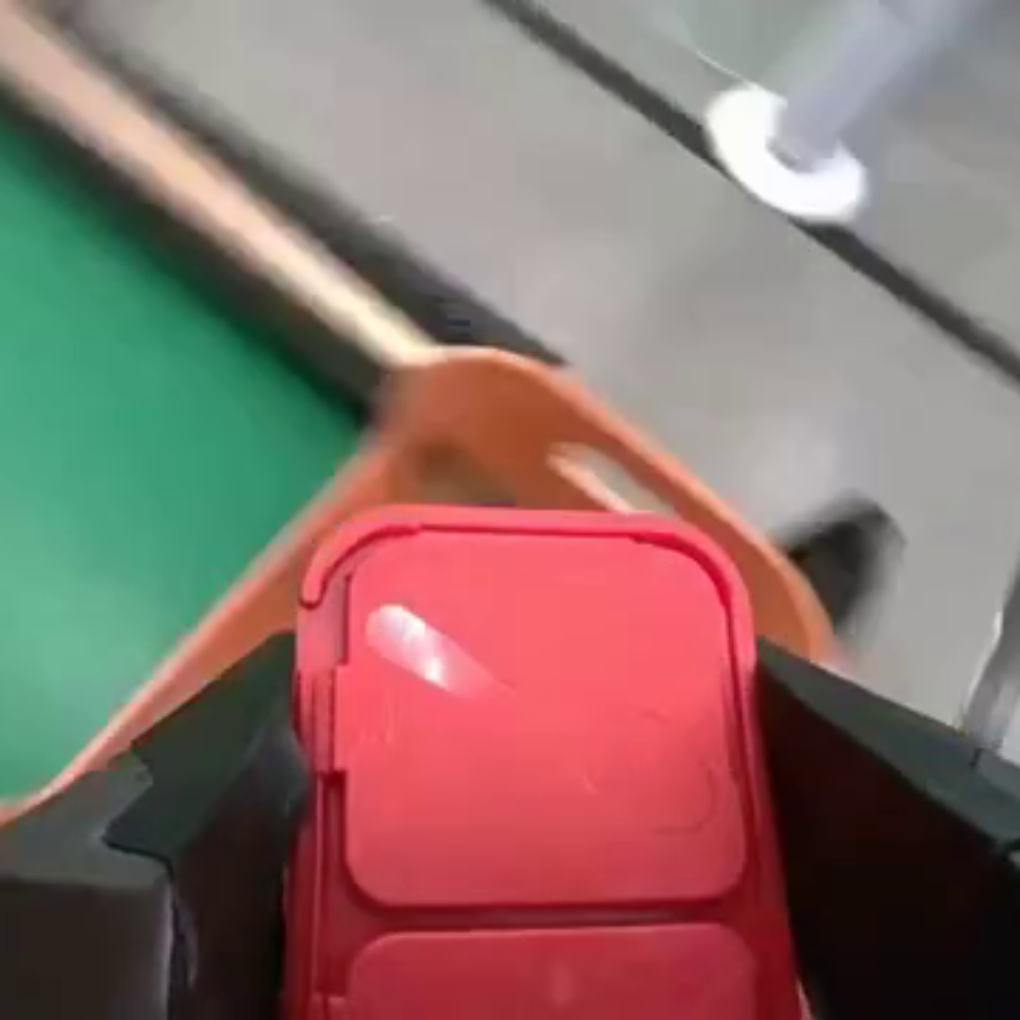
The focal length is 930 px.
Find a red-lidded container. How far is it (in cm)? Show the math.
Location: (534, 859)
Endpoints: (315, 763), (760, 763)
Size in the image = 760 - 315 = 445 px
Actual size ≈ 4.5 cm
Distance = focal length · actual size / size in the image = 930 · 4.5 / 445 = 9.4 cm
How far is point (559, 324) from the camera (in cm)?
152.4
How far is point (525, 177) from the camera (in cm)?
163.6
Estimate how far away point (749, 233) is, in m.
1.722
